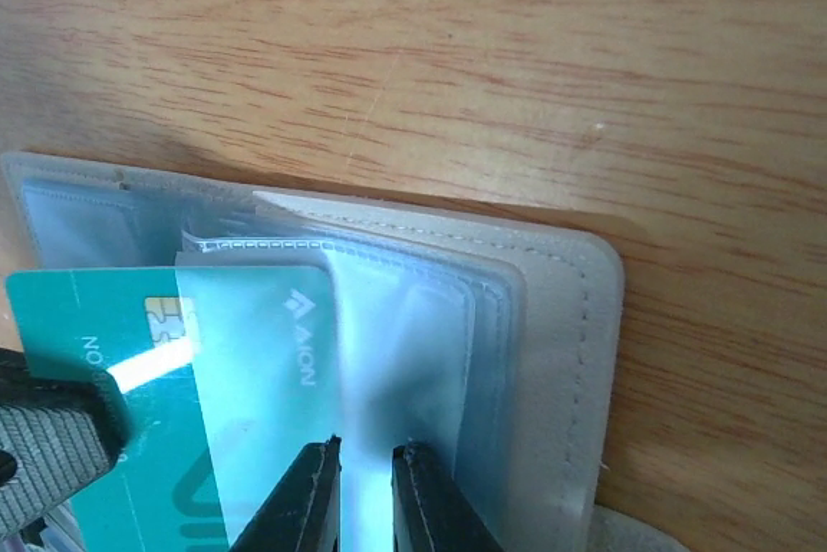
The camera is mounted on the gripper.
Is the robot's tool lined up with the teal plastic card seen at (x=250, y=332), allowing 50 millimetres of error?
1. Yes
2. No
=> 1
Approach-axis distance from fingertips to the teal plastic card seen at (x=250, y=332), please. Measure in millimeters.
=> 7 millimetres
